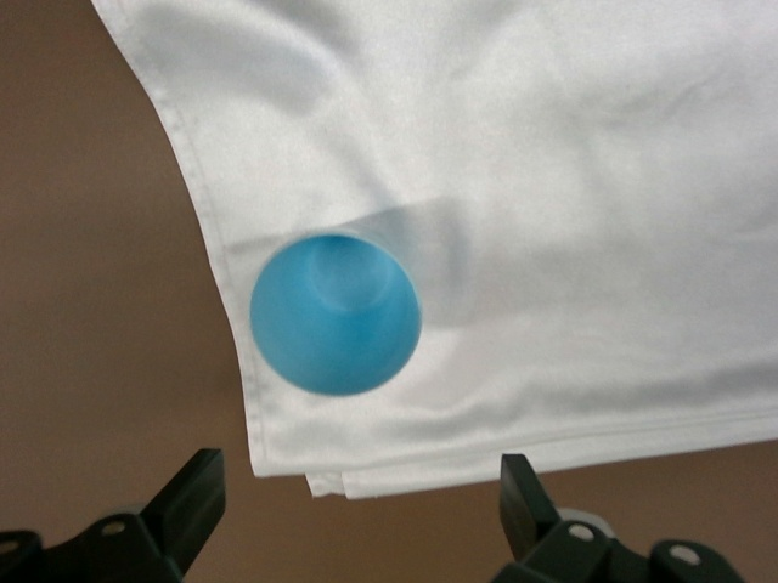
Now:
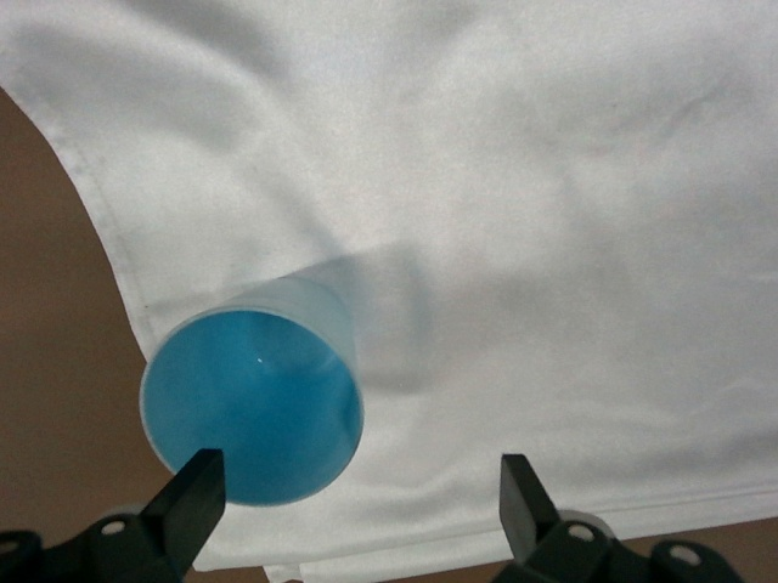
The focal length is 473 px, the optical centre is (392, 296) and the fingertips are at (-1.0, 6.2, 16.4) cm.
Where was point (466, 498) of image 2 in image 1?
[487, 420]
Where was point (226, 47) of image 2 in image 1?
[310, 27]
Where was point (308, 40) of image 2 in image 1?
[376, 23]
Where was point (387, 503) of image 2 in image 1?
[420, 422]
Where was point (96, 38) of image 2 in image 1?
[206, 16]
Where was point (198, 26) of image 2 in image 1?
[289, 8]
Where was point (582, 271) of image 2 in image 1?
[595, 227]
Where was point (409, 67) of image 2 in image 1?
[459, 49]
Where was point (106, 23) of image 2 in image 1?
[215, 4]
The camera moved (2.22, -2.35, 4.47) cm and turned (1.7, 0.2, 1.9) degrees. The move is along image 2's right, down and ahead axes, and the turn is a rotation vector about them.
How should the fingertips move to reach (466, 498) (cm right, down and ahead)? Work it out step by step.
Same point in image 1: (487, 420)
Lens distortion: small
Corrected for the turn = (487, 420) rotated by (-1.7, -0.2, -1.9) degrees = (490, 432)
Shift in y = 432 - 498 = -66 px
Pixels from centre = 432 - 296 = 136 px
Depth = (focal length * move down - pixels from centre * move ahead) / shift = (473 * (-2.35) - 136 * 4.47) / (-66) = (-1111.55 - 607.92) / (-66) = -1719.47 / (-66) = 26.1 cm
Right of the camera = (x - centre x) * depth / focal length = (466 - 392) * 26.1 / 473 = 4.1 cm
Down from the camera = (y - centre y) * depth / focal length = (498 - 296) * 26.1 / 473 = 11.1 cm
From the fingertips = (right, down, depth) - fingertips = (4.1, 11.1, 26.1) - (-1.0, 6.2, 16.4) = (5.1, 4.9, 9.7) cm
Between the fingers? no
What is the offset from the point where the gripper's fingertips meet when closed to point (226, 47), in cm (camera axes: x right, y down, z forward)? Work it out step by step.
Same point in image 1: (310, 27)
Lens distortion: small
Corrected for the turn = (310, 27) rotated by (-1.7, -0.2, -1.9) degrees = (301, 48)
Shift in x = 301 - 226 = 75 px
Pixels from centre = 301 - 392 = -91 px
Depth = (focal length * move right - pixels from centre * move ahead) / shift = (473 * 2.22 - (-91) * 4.47) / 75 = (1050.06 - (-406.77)) / 75 = 1456.83 / 75 = 19.4 cm
Right of the camera = (x - centre x) * depth / focal length = (226 - 392) * 19.4 / 473 = -6.8 cm
Down from the camera = (y - centre y) * depth / focal length = (47 - 296) * 19.4 / 473 = -10.2 cm
From the fingertips = (right, down, depth) - fingertips = (-6.8, -10.2, 19.4) - (-1.0, 6.2, 16.4) = (-5.8, -16.4, 3.0) cm
Between the fingers? no
